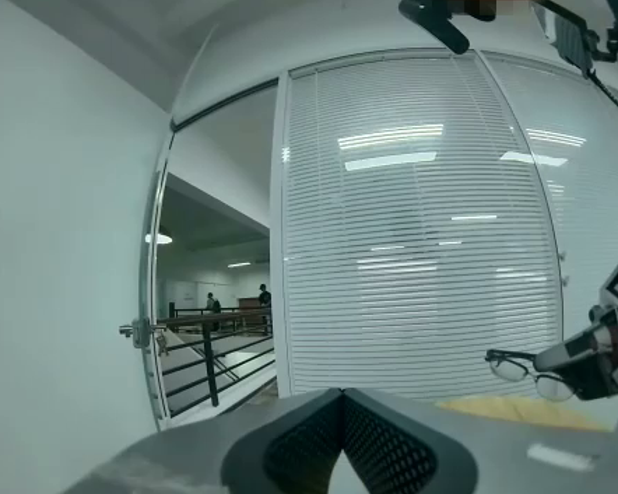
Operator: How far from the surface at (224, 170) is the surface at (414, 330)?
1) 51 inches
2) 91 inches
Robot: 2)
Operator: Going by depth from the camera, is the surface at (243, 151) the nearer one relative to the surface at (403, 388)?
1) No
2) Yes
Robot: 1)
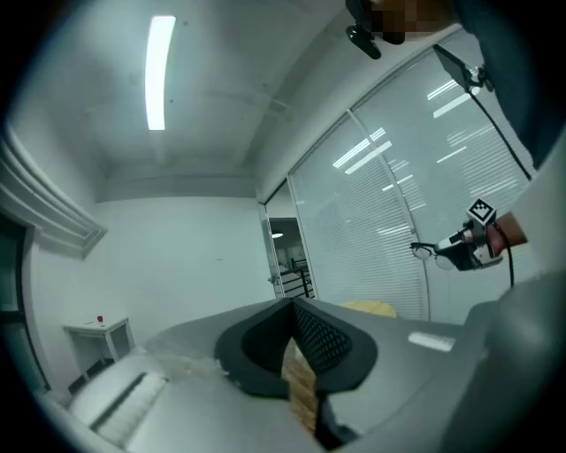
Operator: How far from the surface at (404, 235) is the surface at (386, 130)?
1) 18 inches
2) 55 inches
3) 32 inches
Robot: 3)
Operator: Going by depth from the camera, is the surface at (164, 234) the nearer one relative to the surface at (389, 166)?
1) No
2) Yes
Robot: 1)
